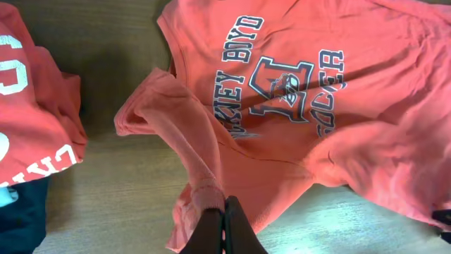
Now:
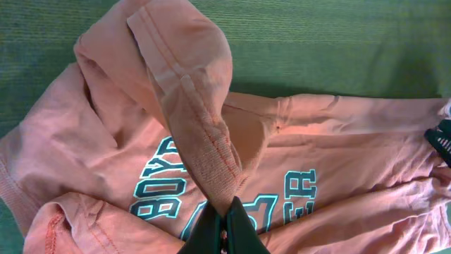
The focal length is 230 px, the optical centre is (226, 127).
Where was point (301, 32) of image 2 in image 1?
out of view
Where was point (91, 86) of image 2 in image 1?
out of view
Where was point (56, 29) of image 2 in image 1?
out of view
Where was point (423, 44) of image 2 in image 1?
out of view
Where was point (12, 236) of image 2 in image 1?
[158, 58]
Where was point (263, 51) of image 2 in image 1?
out of view
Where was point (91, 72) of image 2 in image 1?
out of view
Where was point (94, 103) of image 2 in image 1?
out of view
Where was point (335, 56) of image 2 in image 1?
out of view
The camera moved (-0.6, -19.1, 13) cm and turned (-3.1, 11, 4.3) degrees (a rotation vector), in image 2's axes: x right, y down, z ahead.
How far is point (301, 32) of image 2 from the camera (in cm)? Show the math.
Match in image 1: out of view, so can't triangulate
Depth by eye ~ 29.2 cm
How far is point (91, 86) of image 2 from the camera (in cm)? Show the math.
Match in image 1: out of view, so can't triangulate
Depth by eye ~ 17.2 cm
